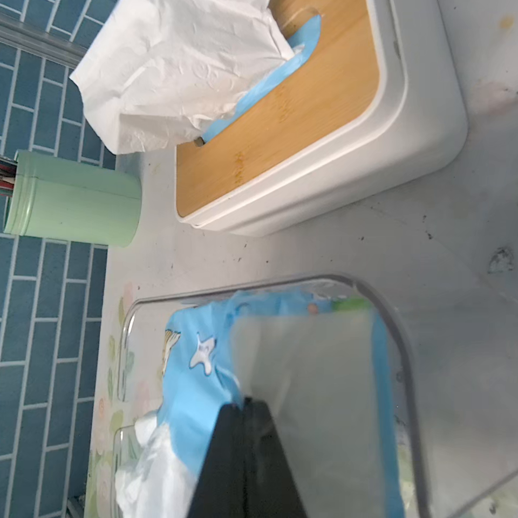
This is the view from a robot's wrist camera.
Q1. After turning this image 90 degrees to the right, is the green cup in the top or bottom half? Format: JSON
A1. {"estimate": "top"}

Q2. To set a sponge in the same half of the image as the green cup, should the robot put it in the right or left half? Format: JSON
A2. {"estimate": "left"}

